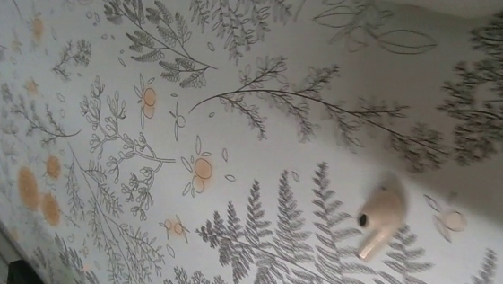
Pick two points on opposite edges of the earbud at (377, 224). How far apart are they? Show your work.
Physical size ~ 1.7 cm
Opposite edges: (360, 211), (392, 235)
Size in the image = sqrt((392 - 360)**2 + (235 - 211)**2) = 40 px
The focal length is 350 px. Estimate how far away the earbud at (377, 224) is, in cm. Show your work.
Depth = focal length * physical size / size in the image = 350 * 1.7 / 40 = 14.9 cm
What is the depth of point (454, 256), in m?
0.130
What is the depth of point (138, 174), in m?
0.224
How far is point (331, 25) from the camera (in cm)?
14.2
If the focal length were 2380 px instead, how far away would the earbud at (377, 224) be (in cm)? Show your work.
Depth = focal length * physical size / size in the image = 2380 * 1.7 / 40 = 101.2 cm
